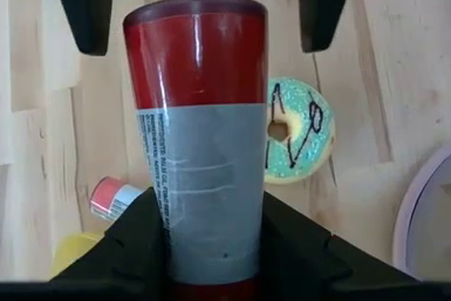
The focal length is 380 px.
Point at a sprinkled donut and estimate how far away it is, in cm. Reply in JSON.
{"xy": [298, 130], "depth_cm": 28.5}
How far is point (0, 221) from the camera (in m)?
0.392
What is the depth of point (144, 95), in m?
0.082
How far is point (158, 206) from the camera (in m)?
0.087
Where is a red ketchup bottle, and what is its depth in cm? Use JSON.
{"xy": [196, 131], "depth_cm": 7.7}
